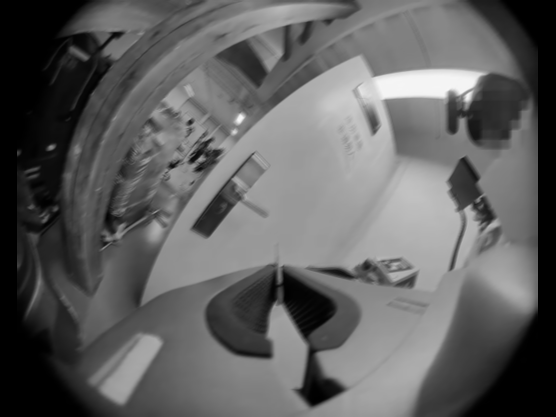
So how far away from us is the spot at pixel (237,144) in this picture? 33.7 centimetres.
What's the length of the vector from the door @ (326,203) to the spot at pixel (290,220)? 20.3 centimetres.
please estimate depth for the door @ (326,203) 56.6 centimetres.
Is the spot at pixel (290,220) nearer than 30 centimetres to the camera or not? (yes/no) No.
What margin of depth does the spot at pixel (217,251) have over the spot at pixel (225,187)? 7.6 centimetres.
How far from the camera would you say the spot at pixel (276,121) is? 35.3 centimetres.
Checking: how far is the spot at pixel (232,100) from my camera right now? 240.0 centimetres.
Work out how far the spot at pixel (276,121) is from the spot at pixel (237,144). 15.0 centimetres.
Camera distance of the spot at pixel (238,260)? 49.3 centimetres.
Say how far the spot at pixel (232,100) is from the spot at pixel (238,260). 360.4 centimetres.
